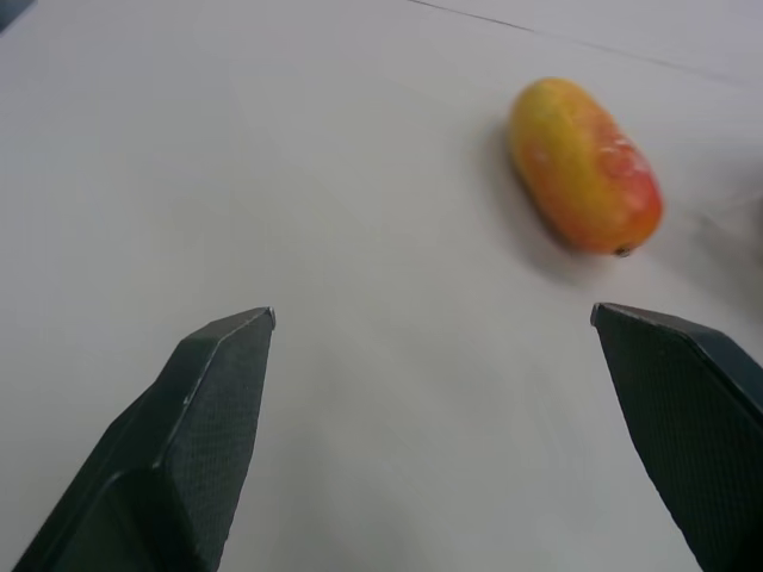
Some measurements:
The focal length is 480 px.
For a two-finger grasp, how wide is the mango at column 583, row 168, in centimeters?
Around 5.2 cm across.

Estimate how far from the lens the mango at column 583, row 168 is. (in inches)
Looks like 8.4 in.

